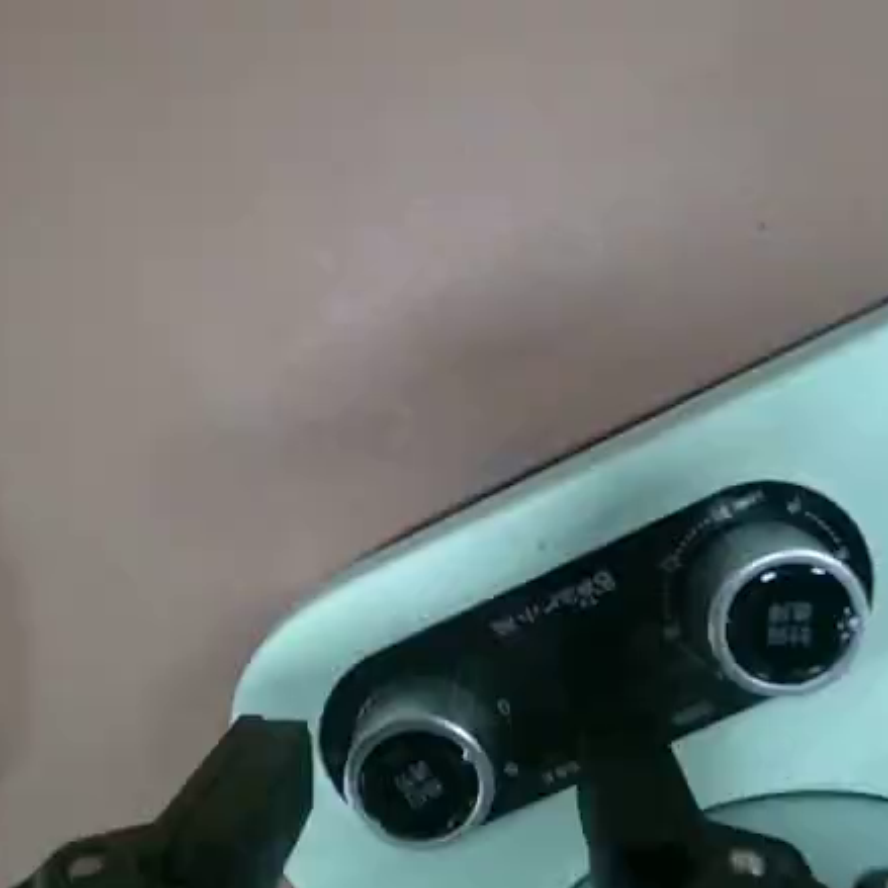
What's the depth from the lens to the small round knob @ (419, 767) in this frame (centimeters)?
Depth: 16.6 centimeters.
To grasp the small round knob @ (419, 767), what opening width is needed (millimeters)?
About 31 millimeters, judging by the image.
